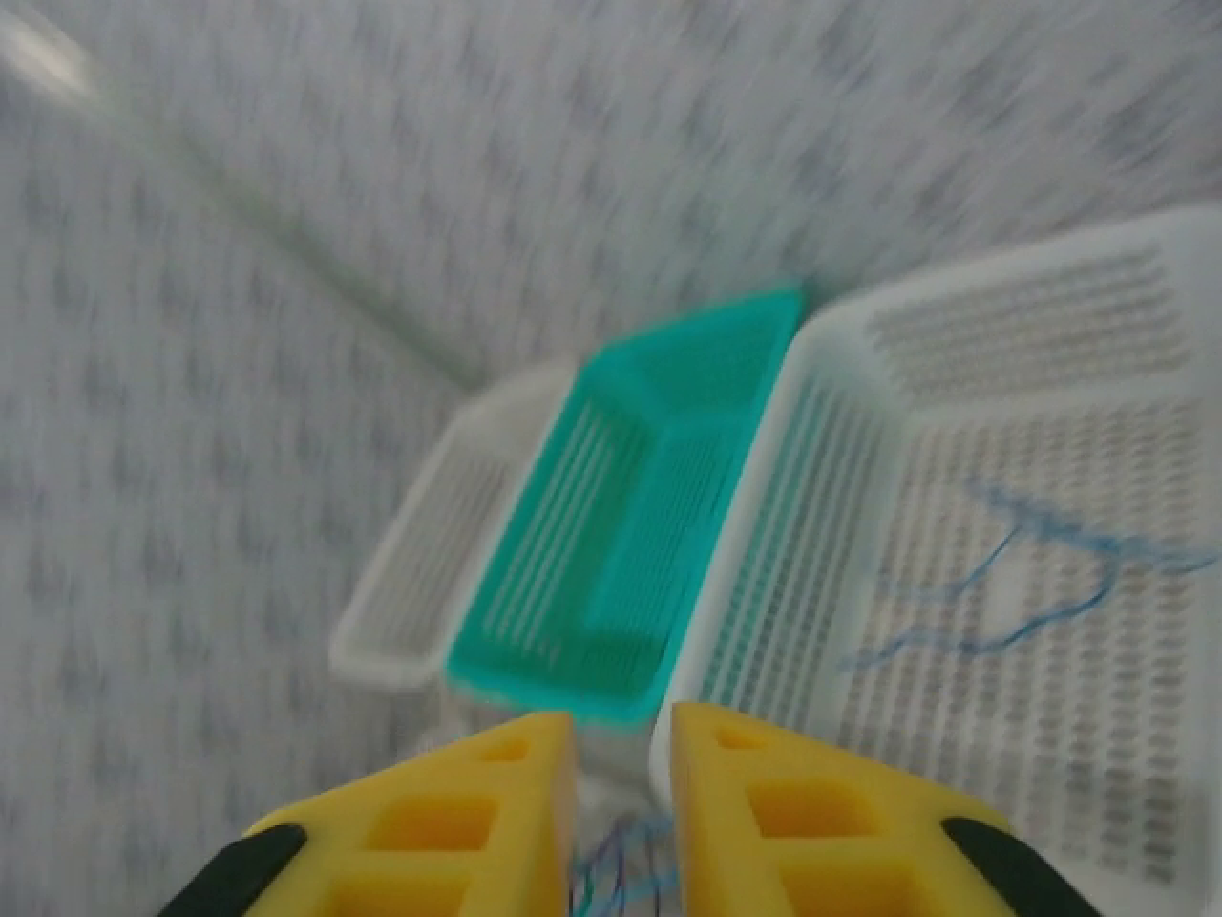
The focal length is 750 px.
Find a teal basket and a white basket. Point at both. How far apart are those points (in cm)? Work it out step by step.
Teal basket: pixel (575, 625), depth ≈ 67.3 cm
White basket: pixel (396, 629), depth ≈ 83.6 cm
Offset across the image ≈ 21.4 cm
Depth offset = 83.6 - 67.3 = 16.3 cm
Total distance = sqrt(offset across the image^2 + depth offset^2) = sqrt(21.4^2 + 16.3^2) = 26.9 cm
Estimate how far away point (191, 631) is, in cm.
72.4
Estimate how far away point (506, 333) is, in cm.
84.8
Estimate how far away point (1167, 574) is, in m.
0.37
